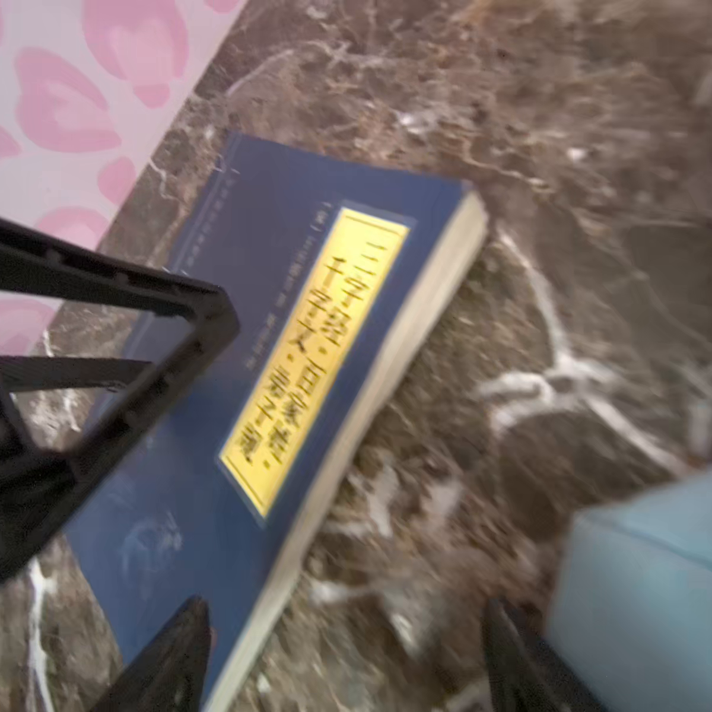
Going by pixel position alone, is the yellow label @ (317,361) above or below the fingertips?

In the shot, the yellow label @ (317,361) is above the fingertips.

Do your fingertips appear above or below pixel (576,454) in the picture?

The fingertips appear below pixel (576,454) in the picture.

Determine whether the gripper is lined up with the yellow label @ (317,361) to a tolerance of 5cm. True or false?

true

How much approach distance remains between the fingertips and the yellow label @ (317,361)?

Projected onto the approach axis, the distance from the fingertips to the yellow label @ (317,361) comes to 4.5cm.

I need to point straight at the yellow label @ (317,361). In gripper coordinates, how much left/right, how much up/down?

Aligning the claw with the yellow label @ (317,361) in the gripper's own frame takes 0.8cm to the left and 3.3cm up.

